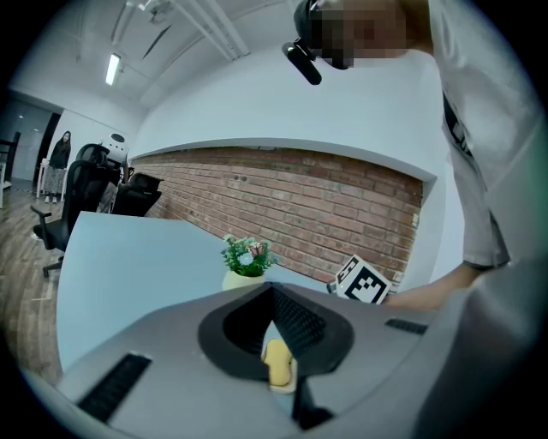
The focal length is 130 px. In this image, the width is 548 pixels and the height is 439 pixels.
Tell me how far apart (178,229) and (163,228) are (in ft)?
0.336

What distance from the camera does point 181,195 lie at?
1103mm

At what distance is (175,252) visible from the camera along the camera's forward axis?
460 millimetres

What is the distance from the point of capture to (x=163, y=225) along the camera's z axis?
70.6 centimetres

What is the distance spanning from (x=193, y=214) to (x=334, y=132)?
1.159 meters

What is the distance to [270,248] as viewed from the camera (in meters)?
0.732

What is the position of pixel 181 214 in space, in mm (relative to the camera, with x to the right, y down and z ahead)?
(-875, -35, 1073)

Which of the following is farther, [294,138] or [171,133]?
[171,133]

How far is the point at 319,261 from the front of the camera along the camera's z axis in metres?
0.631

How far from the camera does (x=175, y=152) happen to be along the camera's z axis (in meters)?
1.272

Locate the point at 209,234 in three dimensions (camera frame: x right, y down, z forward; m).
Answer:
(-0.463, 0.116, 0.875)

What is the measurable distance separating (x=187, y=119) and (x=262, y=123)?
1.042 meters

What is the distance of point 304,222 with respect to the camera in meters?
0.678

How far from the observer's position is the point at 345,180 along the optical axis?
2.021ft

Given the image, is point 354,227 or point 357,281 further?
point 354,227

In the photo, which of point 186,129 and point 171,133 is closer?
point 186,129

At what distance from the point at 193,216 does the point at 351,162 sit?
121.5 centimetres

